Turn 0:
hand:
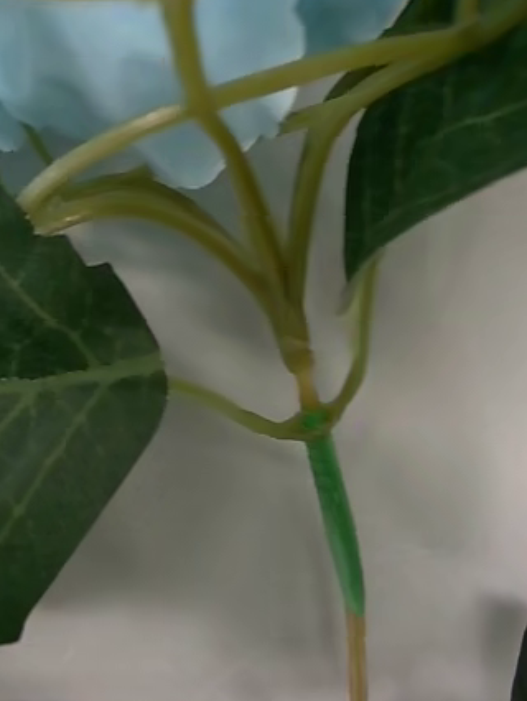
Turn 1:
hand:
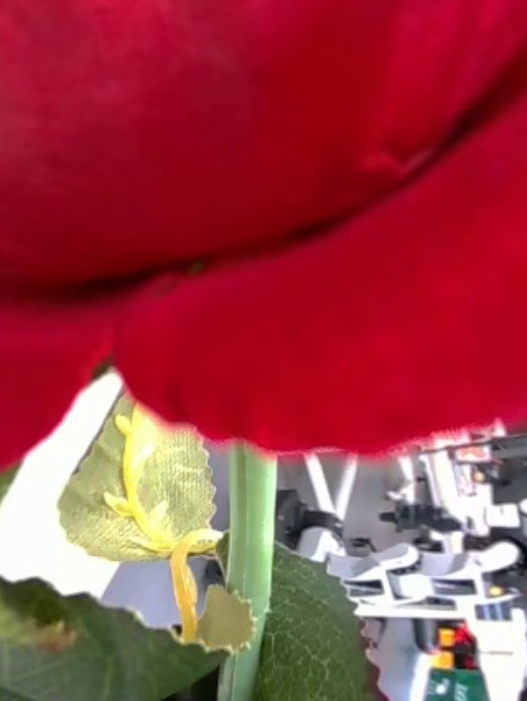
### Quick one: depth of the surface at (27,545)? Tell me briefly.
498 millimetres, roughly.

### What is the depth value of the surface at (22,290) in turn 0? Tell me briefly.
Close to 61 millimetres.

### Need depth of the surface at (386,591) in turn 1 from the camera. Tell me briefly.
Approximately 2365 millimetres.

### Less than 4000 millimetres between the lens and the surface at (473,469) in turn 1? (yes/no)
yes

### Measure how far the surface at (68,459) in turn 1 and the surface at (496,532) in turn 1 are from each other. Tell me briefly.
Approximately 2094 millimetres.

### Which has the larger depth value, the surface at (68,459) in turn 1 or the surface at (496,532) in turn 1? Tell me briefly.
The surface at (496,532) in turn 1, I'd say.

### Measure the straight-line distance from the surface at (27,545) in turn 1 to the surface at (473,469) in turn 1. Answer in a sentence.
It's about 2924 millimetres.

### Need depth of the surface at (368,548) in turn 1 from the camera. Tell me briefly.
3522 millimetres or so.

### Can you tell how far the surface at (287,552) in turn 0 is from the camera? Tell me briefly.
Looks like 119 millimetres.

